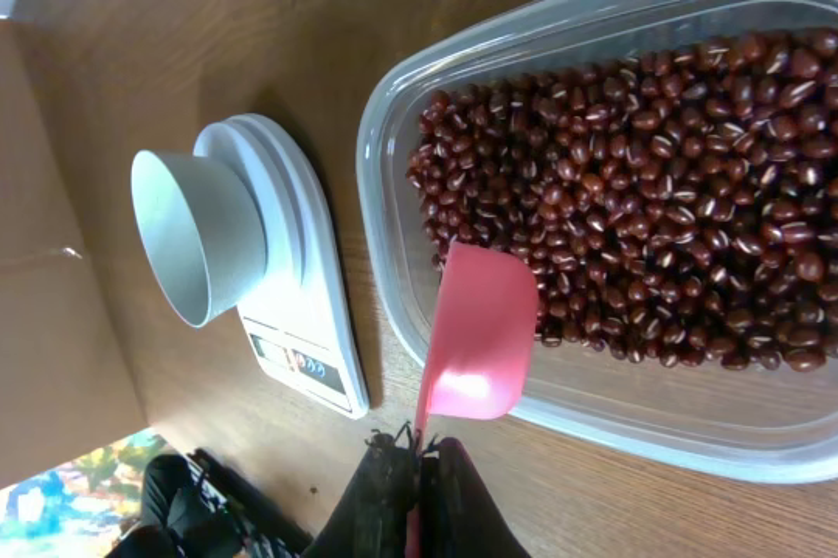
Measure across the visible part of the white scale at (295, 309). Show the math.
Real span: about 22.3 cm
Edge pixels: (243, 116), (323, 404)
Apparent span = sqrt((323 - 243)^2 + (404 - 116)^2) = 299 px
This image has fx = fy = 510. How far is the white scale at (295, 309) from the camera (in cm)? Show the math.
Depth = focal length * real span / apparent span = 510 * 22.3 / 299 = 38.0 cm
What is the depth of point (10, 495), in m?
2.20
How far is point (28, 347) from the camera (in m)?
0.94
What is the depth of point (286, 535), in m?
0.59
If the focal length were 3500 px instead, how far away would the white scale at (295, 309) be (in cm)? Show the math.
Depth = focal length * real span / apparent span = 3500 * 22.3 / 299 = 261.0 cm
